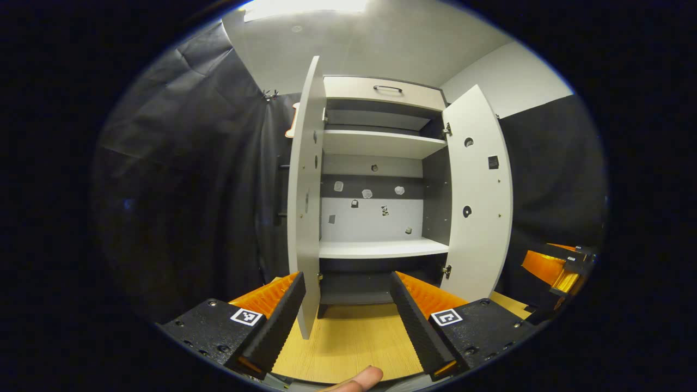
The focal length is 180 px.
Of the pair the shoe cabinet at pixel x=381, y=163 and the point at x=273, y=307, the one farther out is the shoe cabinet at pixel x=381, y=163.
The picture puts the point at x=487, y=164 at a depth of 34.6 centimetres.
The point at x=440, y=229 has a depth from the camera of 62.5 centimetres.
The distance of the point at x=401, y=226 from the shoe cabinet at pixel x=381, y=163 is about 35.9 centimetres.
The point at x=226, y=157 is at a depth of 61.8 centimetres.
